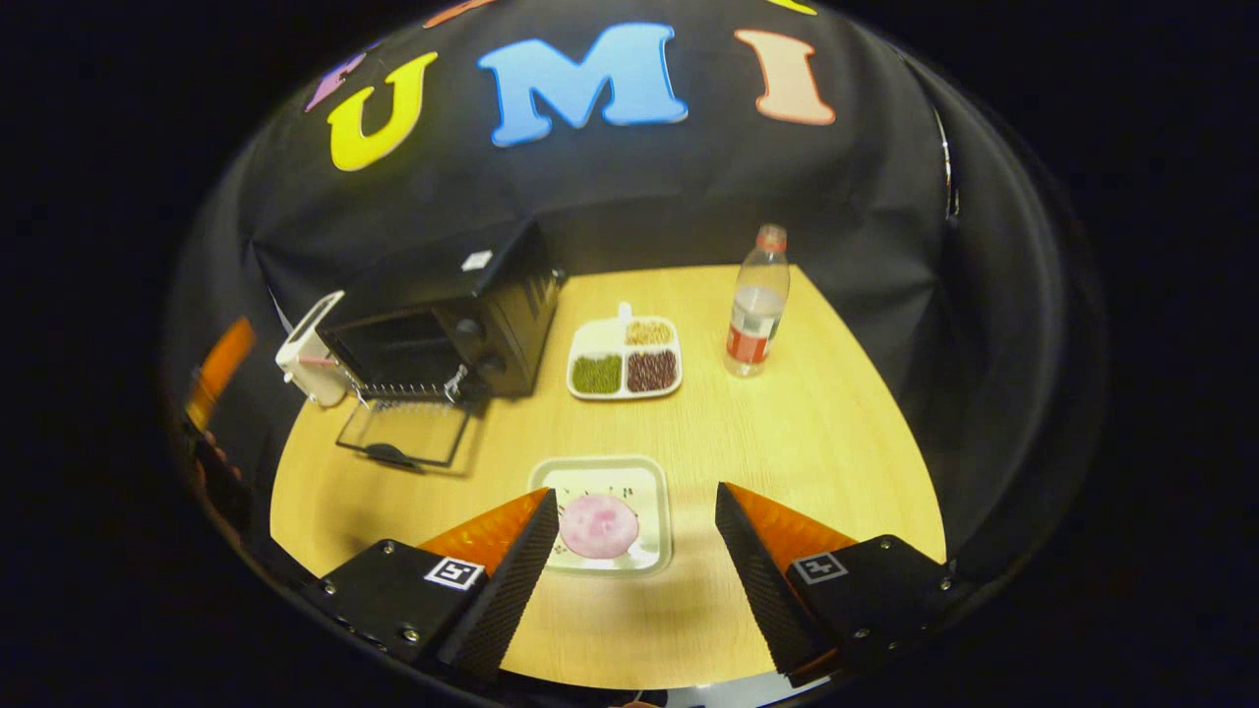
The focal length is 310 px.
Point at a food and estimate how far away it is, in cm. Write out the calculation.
Position in the image: (653, 367)
Edges: (627, 373), (675, 369)
Size in pixels = sqrt((675 - 627)^2 + (373 - 369)^2) = 48 px
Real size ≈ 6.4 cm
Distance = focal length * real size / size in pixels = 310 * 6.4 / 48 = 41.3 cm
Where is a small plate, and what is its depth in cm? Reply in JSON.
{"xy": [627, 475], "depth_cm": 32.4}
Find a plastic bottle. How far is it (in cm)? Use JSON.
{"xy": [762, 283], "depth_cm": 29.9}
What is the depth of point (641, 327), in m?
0.477
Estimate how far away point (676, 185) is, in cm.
47.4
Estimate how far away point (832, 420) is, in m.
0.339
